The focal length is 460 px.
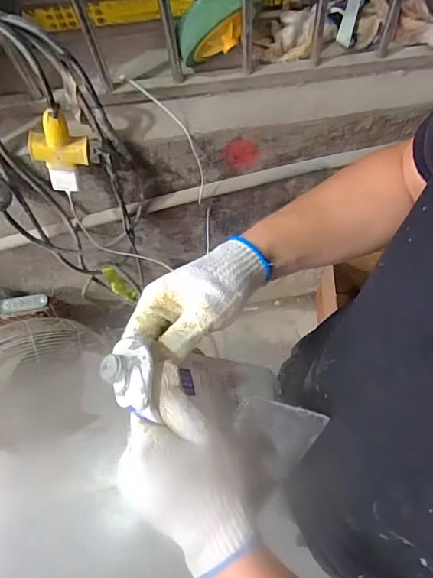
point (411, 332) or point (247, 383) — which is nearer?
point (411, 332)

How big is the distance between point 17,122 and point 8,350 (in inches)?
26.49

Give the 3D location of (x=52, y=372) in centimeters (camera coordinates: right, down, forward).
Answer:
(-47.0, 24.9, 136.7)

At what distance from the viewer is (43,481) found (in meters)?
1.442

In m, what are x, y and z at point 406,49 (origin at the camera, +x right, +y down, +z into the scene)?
(0.328, -0.408, 0.793)

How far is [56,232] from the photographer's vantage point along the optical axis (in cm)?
100.5

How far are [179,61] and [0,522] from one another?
1395 millimetres

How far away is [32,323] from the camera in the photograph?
1272 mm

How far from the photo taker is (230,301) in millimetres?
389

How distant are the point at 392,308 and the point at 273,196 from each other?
0.756m

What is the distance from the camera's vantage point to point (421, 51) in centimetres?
79.2

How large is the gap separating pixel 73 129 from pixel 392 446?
2.478 feet

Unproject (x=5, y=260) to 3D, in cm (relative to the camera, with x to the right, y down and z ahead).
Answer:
(-47.9, -6.0, 111.5)

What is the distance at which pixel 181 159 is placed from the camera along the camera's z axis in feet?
2.844

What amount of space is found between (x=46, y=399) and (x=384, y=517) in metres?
1.256

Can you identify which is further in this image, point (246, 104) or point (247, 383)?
point (246, 104)

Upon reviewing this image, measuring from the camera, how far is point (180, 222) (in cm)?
105.8

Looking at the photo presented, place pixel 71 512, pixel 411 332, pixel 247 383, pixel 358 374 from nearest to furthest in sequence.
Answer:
pixel 411 332
pixel 358 374
pixel 247 383
pixel 71 512

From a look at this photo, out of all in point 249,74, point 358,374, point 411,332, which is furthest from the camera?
point 249,74

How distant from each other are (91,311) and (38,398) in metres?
0.303

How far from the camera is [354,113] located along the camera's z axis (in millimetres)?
812

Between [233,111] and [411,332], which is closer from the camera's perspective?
[411,332]

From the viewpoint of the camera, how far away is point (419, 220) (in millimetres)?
295
